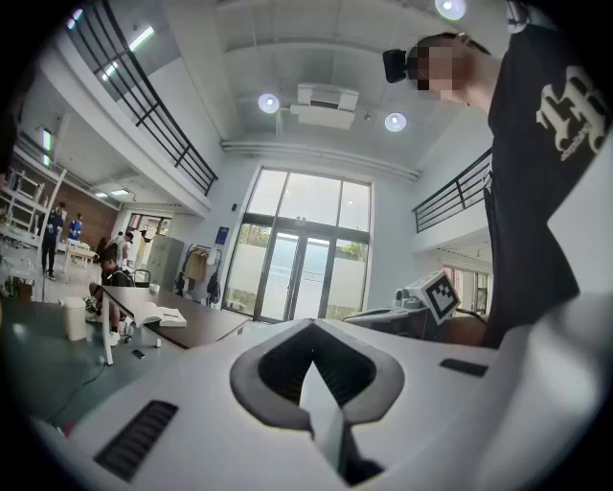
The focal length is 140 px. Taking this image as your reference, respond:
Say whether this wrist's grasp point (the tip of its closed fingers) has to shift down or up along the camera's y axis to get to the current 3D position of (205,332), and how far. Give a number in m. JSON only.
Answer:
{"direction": "down", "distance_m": 0.515}

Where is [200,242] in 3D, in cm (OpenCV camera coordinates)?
(-291.7, -14.6, 334.8)

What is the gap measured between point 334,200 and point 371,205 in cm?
106.6

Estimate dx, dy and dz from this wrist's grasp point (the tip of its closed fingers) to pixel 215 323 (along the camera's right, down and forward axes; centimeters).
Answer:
(-76.4, 55.5, 85.0)

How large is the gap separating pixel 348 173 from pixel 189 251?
15.893ft

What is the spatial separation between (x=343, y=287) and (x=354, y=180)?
10.522 ft

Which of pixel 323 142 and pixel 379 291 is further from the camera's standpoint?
pixel 323 142

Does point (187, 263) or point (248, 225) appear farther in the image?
point (248, 225)

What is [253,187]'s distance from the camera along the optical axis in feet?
13.109

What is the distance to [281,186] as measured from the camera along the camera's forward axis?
4131 millimetres

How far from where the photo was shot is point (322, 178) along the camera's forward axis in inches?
166.61

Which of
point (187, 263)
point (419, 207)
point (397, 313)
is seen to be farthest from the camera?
point (419, 207)

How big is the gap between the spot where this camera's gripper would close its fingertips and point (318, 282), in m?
3.505

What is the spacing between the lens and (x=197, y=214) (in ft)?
10.739

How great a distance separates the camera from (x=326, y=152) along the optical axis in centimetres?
372.8

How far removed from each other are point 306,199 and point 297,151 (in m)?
1.493

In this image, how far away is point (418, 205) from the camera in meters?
3.468

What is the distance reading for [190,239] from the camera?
3362mm

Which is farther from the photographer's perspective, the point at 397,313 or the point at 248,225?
the point at 248,225

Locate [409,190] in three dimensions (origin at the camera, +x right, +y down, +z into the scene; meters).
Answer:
(3.130, -1.800, 3.856)

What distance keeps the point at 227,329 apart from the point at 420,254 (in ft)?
14.472

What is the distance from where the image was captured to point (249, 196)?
3893 millimetres

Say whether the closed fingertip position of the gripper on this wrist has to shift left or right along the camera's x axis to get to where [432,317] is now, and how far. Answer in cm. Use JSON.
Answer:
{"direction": "right", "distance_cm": 18.5}

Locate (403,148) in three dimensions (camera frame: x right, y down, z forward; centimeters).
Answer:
(301.6, -319.7, 363.1)

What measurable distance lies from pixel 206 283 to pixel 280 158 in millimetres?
4078

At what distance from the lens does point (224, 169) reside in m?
3.924

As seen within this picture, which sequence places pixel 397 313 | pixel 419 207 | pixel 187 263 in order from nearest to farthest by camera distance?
pixel 397 313
pixel 187 263
pixel 419 207
